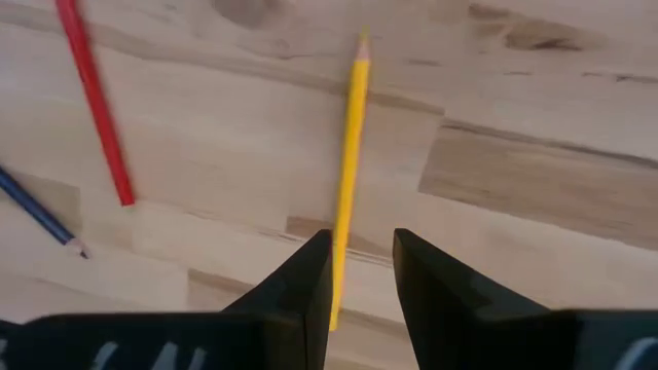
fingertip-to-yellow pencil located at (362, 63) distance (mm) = 84
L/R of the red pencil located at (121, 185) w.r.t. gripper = left
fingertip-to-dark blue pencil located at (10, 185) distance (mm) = 226
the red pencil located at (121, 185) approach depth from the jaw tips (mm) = 80
